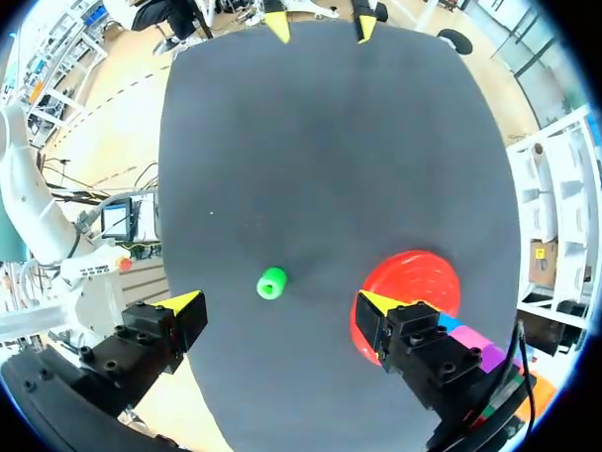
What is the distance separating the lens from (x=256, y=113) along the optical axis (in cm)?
26.3

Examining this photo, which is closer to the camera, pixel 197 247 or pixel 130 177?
pixel 197 247

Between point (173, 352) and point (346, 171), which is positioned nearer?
point (173, 352)

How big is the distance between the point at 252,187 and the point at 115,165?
5.353ft

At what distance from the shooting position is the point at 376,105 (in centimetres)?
25.8

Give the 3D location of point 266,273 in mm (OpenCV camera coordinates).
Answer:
(-38, 53, 229)

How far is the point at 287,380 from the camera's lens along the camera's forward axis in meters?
0.243

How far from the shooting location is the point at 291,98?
0.861ft

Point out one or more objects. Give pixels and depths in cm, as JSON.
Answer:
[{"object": "green cylinder", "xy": [271, 282], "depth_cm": 19.9}]

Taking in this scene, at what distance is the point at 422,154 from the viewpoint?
25.3 centimetres

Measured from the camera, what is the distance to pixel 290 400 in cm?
24.0

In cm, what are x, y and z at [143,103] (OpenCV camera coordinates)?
(-124.7, -98.3, 109.9)

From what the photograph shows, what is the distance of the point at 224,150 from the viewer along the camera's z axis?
262 mm

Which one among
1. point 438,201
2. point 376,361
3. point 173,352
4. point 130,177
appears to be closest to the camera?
point 173,352

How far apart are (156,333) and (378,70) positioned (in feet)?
1.337

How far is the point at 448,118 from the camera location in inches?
9.99

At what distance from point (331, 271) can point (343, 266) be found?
16mm

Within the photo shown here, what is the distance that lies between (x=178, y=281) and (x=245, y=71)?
34.5 centimetres
